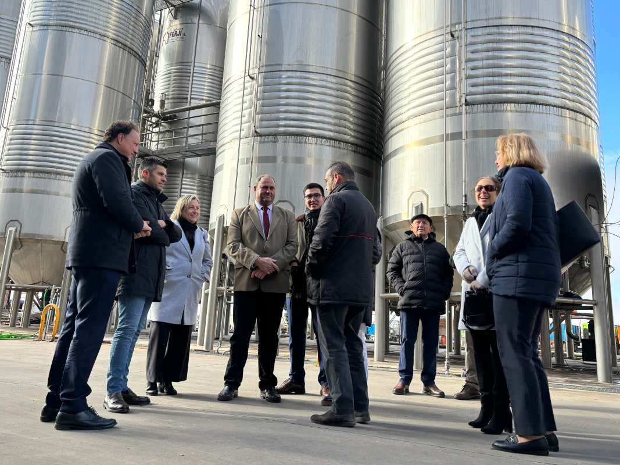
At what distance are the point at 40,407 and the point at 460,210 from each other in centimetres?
591

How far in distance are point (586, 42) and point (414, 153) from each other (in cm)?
331

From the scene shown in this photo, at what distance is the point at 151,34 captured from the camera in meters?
15.6

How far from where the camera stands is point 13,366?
5455 mm

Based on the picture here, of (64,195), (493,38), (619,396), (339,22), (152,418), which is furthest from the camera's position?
(64,195)

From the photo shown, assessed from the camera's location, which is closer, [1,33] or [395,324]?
[1,33]

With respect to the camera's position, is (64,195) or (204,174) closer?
(64,195)

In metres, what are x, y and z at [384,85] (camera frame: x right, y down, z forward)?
(1.41, -2.75, 9.90)

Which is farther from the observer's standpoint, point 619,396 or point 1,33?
point 1,33

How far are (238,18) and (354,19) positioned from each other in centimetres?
259

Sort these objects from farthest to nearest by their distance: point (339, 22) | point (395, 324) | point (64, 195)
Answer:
point (395, 324) > point (64, 195) > point (339, 22)

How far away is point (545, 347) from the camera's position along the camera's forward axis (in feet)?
28.1

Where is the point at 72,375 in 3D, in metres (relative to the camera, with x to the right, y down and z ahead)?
(-1.28, 0.77, 2.84)

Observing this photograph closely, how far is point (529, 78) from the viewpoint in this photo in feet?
25.6

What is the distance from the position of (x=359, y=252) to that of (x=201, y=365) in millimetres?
3978

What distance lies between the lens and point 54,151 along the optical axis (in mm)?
12644

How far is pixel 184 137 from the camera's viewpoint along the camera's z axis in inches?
613

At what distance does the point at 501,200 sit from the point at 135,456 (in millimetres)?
2246

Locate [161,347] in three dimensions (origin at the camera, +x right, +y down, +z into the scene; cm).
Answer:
(-119, 93, 424)

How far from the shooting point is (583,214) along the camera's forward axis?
3.03 m

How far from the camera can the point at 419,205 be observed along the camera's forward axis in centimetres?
802

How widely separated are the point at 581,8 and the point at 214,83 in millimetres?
11769

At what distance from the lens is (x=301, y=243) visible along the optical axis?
472 centimetres
